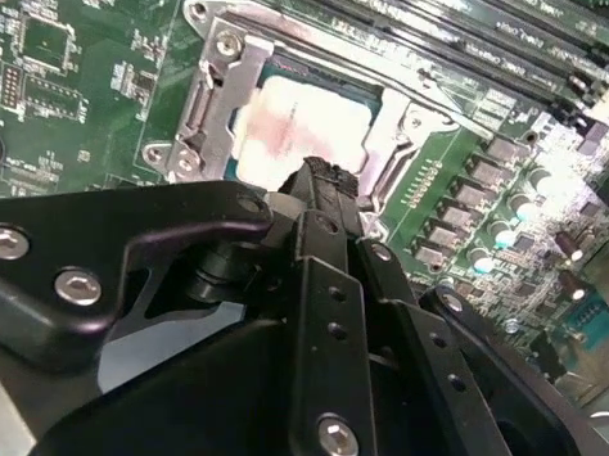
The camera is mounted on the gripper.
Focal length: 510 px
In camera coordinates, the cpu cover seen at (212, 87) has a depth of 17.1 centimetres.
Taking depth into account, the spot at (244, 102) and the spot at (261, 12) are 2.9 centimetres apart.
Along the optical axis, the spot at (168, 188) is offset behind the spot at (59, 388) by 3.4 centimetres.
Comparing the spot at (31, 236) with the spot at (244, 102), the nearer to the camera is the spot at (31, 236).
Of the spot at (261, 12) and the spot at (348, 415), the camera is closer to the spot at (348, 415).
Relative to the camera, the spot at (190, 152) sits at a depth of 18.4 centimetres.
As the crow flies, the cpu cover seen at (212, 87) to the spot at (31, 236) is 11.1 centimetres.
